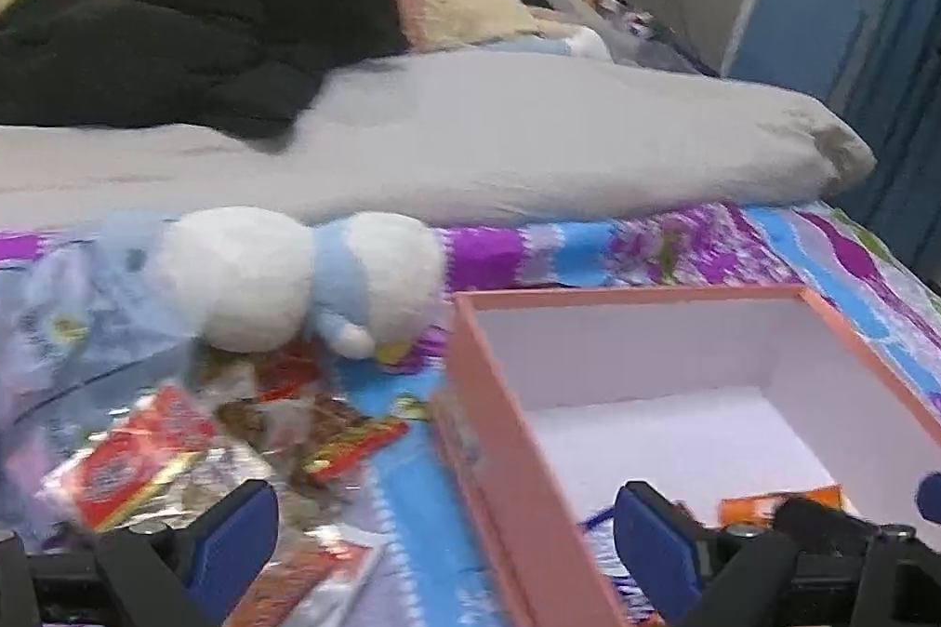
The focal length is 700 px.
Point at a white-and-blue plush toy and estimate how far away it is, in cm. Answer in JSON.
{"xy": [250, 278], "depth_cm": 46.8}
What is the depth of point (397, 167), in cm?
70.4
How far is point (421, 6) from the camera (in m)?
1.137
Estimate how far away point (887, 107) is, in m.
2.076
